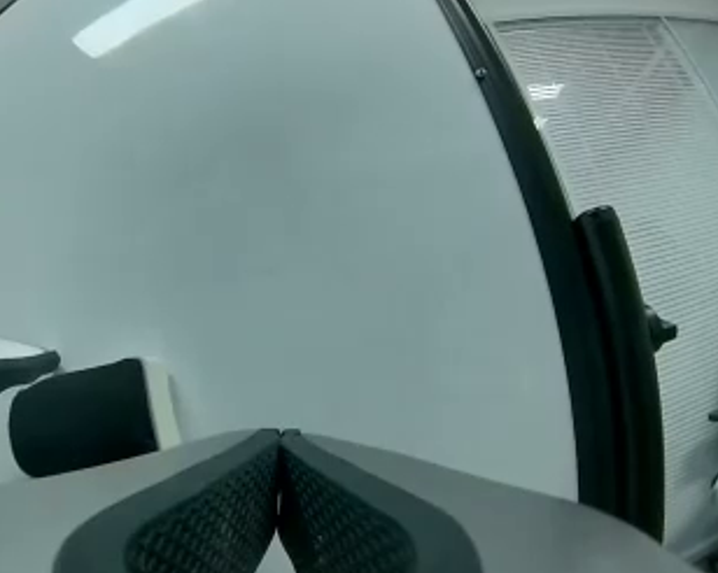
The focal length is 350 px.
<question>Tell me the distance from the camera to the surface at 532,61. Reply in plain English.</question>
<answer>The surface at 532,61 sits 55 in from the camera.</answer>
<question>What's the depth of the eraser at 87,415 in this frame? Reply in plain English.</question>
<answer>Seen from the camera, the eraser at 87,415 lies at a depth of 5 in.</answer>
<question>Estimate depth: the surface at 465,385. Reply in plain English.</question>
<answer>The camera is separated from the surface at 465,385 by 6 in.</answer>
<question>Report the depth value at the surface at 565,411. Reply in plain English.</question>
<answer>As far as I can tell, the surface at 565,411 is 6 in from the camera.</answer>
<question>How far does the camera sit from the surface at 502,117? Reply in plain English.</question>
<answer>The depth of the surface at 502,117 is 7 in.</answer>
